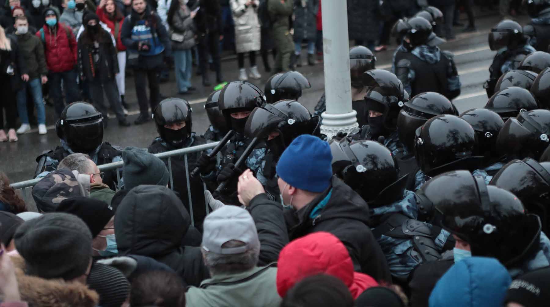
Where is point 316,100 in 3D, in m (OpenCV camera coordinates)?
(0.70, -0.91, 11.83)

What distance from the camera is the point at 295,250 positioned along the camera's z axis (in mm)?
2652

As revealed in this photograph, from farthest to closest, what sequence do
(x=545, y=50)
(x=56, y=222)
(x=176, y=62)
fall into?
(x=176, y=62), (x=545, y=50), (x=56, y=222)

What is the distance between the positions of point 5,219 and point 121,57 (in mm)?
8515

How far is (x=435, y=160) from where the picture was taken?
4.43 m

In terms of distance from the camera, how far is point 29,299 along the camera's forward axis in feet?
8.39

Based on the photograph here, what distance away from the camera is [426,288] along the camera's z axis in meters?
2.97

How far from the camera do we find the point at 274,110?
5.05 metres

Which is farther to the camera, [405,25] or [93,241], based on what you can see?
[405,25]

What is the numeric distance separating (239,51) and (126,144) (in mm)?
4035

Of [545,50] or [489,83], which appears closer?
[489,83]

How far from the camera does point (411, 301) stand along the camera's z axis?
3.04 meters

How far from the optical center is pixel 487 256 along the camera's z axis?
3.10 m

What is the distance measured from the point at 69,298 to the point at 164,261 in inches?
29.7

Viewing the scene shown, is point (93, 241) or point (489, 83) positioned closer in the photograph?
point (93, 241)

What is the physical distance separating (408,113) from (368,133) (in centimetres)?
53

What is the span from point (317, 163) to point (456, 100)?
843 cm

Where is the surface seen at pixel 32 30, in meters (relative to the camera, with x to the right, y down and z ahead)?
(-3.83, -1.95, 10.94)

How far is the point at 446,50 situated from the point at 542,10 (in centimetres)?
586

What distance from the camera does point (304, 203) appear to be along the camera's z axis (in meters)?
3.48

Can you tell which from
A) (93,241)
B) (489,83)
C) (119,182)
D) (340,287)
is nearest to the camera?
(340,287)

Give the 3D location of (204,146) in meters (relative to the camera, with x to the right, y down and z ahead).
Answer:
(-0.58, -0.06, 5.64)

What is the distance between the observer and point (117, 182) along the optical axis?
5.53 meters
